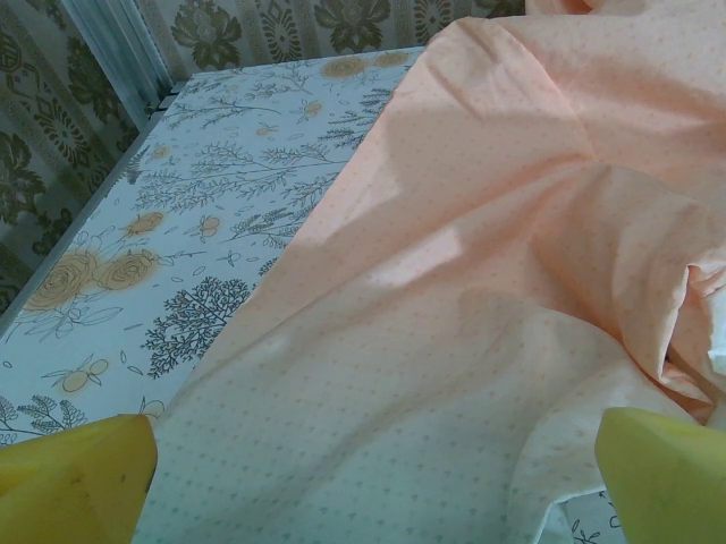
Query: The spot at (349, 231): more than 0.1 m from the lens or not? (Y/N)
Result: Y
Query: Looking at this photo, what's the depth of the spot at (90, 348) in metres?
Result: That's 0.211 m.
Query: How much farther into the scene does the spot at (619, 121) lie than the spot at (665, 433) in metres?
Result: The spot at (619, 121) sits 0.132 m further back.
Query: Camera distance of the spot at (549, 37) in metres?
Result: The depth is 0.199 m.
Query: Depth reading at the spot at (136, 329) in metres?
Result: 0.214 m from the camera.
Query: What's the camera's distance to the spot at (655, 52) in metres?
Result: 0.189 m, roughly.
